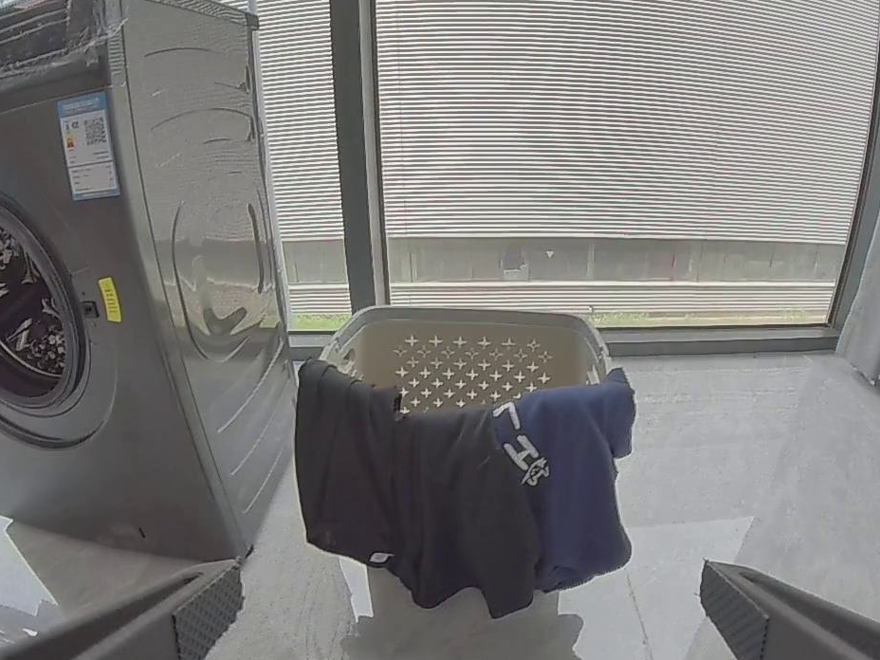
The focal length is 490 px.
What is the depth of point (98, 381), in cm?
56.1
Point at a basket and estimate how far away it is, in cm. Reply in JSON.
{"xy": [441, 353], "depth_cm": 81.7}
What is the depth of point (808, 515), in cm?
77.4
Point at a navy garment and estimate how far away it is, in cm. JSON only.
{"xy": [567, 434], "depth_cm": 53.4}
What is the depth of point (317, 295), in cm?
134.6
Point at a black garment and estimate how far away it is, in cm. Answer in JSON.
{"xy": [422, 500], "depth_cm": 58.1}
